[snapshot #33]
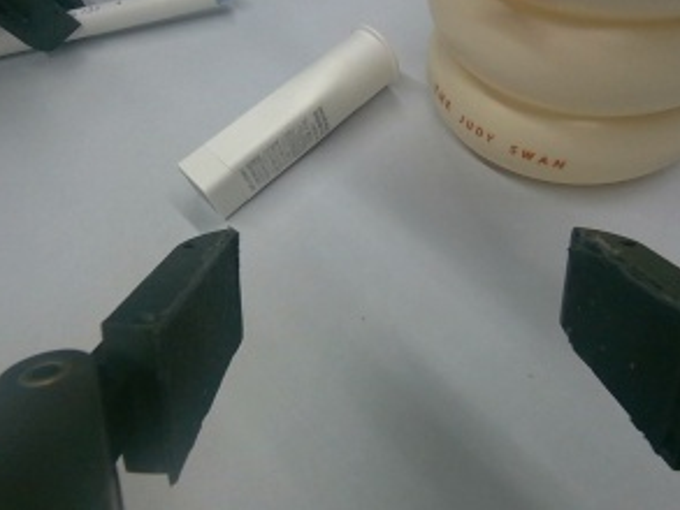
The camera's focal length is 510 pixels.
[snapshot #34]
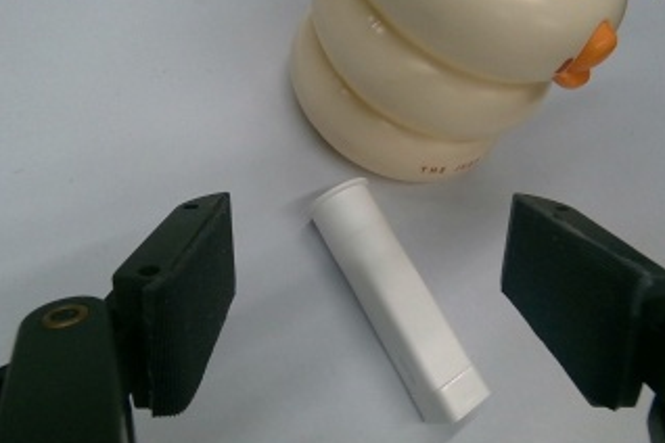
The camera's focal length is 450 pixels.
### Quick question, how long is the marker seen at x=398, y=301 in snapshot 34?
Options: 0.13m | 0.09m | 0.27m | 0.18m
0.09m

